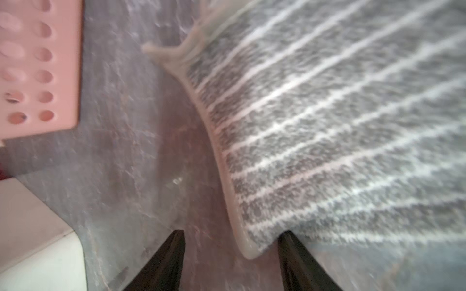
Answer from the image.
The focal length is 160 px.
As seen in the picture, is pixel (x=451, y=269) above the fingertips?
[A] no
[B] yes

[A]

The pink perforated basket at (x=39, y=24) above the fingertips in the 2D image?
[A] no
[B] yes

[B]

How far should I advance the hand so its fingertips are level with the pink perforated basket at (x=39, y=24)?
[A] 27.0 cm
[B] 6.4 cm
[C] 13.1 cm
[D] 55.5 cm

[B]

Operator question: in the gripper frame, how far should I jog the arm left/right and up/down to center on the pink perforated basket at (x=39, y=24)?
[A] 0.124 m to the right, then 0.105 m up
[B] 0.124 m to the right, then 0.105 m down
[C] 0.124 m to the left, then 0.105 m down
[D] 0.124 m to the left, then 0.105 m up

[D]

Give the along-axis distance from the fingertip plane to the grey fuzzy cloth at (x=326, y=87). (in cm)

0.5 cm

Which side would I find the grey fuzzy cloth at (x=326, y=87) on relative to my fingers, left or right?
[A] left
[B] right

[B]

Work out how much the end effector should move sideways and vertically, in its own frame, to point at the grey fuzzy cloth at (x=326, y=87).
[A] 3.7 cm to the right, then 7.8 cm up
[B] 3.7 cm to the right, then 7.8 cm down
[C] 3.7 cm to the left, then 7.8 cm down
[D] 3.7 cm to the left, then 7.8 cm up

[A]

